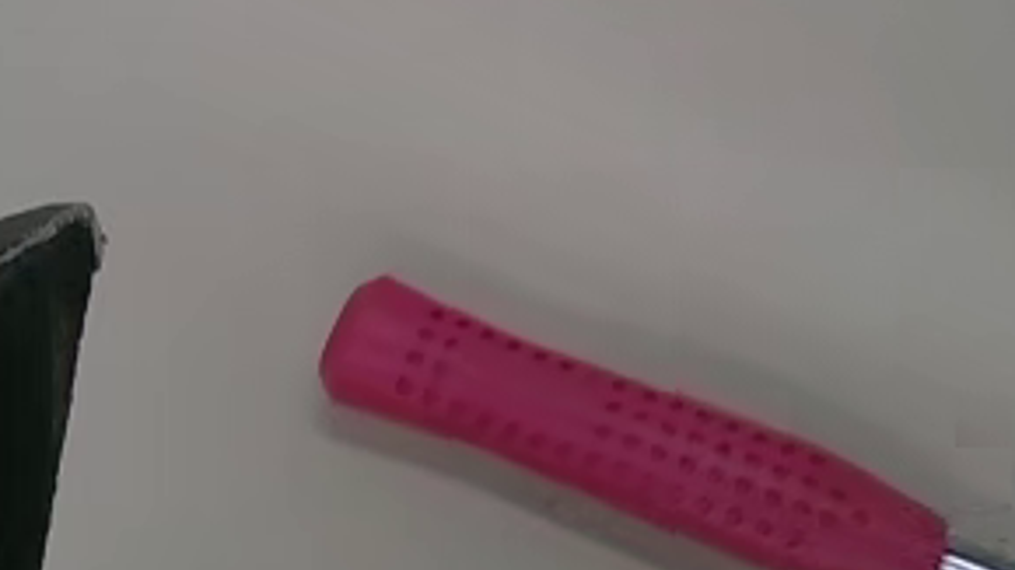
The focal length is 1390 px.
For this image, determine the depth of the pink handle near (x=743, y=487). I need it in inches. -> Roughly 8.2in
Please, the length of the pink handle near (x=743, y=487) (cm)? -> Roughly 9.9cm
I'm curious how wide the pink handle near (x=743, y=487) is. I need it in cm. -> Roughly 1.9cm
